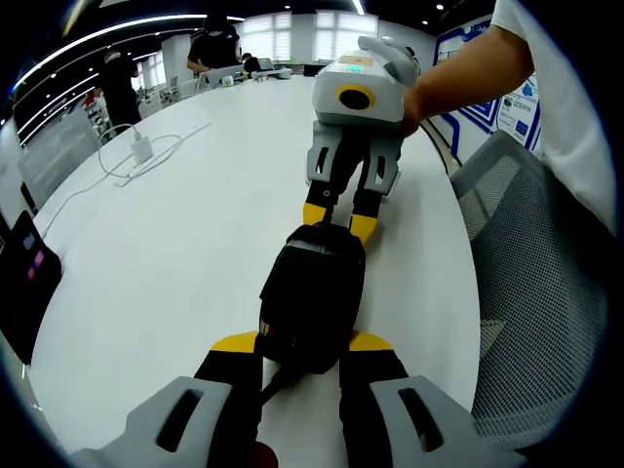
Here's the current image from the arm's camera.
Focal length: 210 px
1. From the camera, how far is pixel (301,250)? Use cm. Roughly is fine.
That's 9 cm.
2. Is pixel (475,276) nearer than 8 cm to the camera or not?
No.
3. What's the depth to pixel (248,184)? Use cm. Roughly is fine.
The depth is 27 cm.
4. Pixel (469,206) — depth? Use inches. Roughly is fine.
It's about 12 in away.
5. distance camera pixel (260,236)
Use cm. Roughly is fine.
Depth: 21 cm.
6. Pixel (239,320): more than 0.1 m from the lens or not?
Yes.
